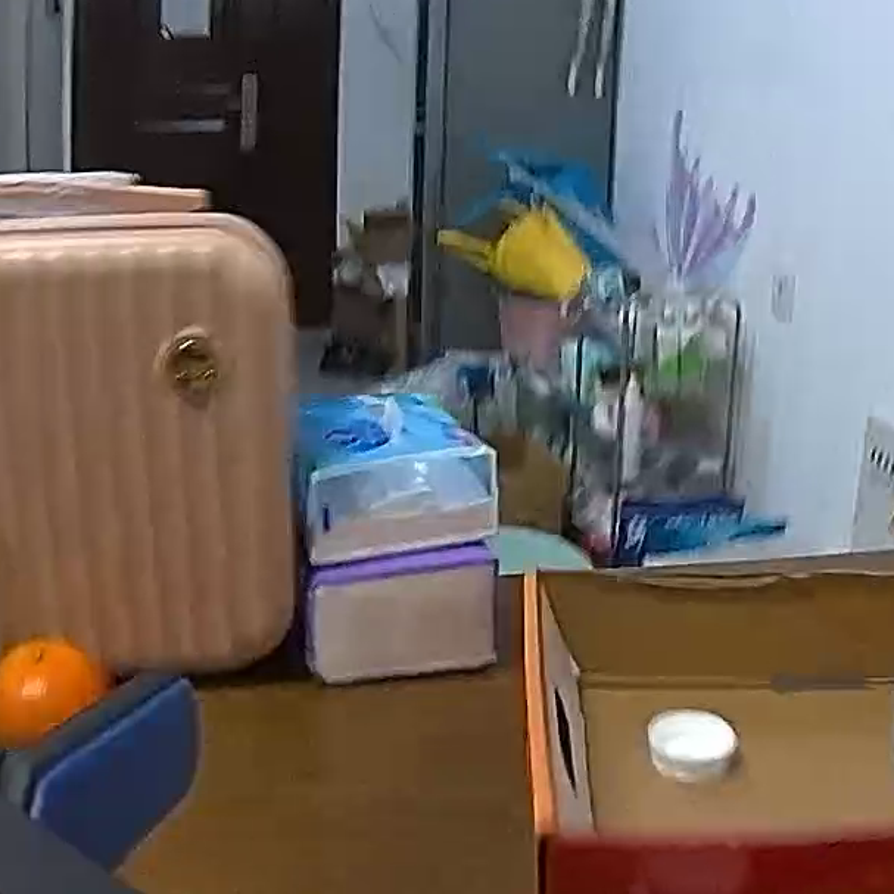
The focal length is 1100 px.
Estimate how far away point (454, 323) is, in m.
3.258
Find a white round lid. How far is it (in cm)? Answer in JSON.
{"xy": [688, 741], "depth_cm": 50.2}
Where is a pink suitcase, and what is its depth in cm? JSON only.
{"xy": [15, 445], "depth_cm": 48.7}
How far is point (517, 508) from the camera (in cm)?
251.1
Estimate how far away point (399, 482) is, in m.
0.571
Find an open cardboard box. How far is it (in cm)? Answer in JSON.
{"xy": [852, 609], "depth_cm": 57.7}
